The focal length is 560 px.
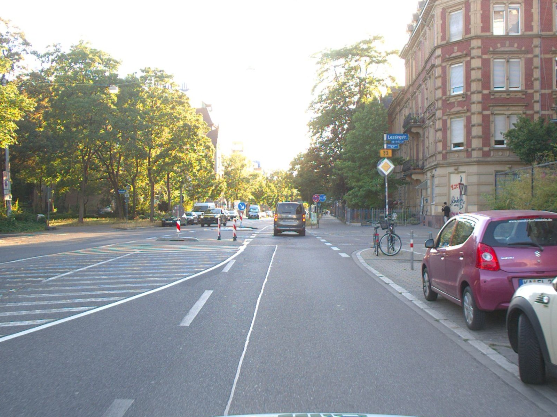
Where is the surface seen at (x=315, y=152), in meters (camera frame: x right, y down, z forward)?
(4.20, -6.20, 64.38)

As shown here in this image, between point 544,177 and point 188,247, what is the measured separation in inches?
482

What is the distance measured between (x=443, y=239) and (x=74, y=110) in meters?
39.8

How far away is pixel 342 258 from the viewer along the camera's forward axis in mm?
17382

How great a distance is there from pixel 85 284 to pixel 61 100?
43466 millimetres

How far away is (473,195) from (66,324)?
33.6 meters

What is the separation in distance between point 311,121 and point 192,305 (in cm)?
5575

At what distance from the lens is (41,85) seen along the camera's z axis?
46786 millimetres

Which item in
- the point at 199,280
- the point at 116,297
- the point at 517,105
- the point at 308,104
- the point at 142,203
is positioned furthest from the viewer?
the point at 142,203

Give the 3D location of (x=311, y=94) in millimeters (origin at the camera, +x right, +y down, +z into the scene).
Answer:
(3454, -11455, 59110)

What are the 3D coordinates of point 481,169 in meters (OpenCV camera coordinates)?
(13.37, -2.43, 36.69)

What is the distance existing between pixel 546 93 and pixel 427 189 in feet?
37.5

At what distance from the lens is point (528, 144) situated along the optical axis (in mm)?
31340

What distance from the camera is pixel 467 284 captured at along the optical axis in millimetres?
7590

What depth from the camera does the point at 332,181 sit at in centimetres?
6044

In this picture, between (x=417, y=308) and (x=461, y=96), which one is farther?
(x=461, y=96)

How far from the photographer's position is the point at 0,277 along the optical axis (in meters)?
11.8

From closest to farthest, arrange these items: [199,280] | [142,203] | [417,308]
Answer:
[417,308] < [199,280] < [142,203]

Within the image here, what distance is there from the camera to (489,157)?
36598 mm

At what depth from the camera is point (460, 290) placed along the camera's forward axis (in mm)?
7831

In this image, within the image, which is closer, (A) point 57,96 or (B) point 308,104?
(A) point 57,96

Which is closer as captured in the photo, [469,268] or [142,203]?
[469,268]

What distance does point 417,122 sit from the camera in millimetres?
45771
